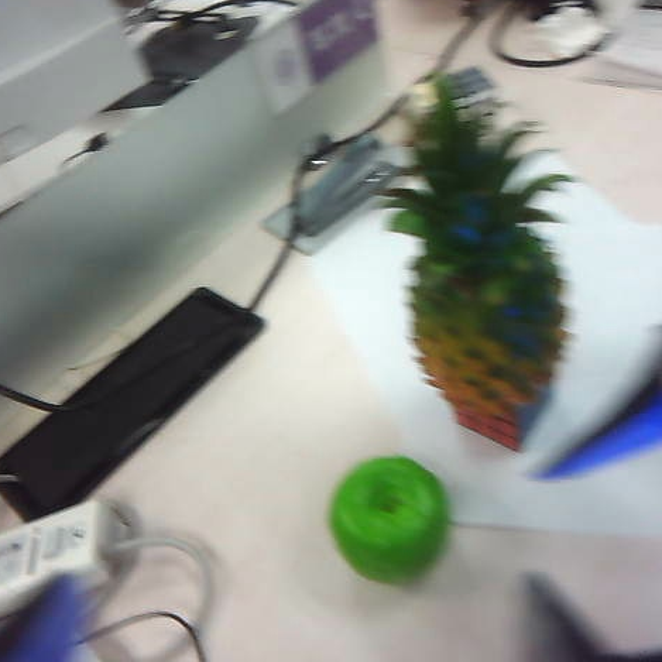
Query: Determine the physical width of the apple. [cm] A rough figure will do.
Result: about 8 cm
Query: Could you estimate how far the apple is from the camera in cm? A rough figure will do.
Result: about 40 cm
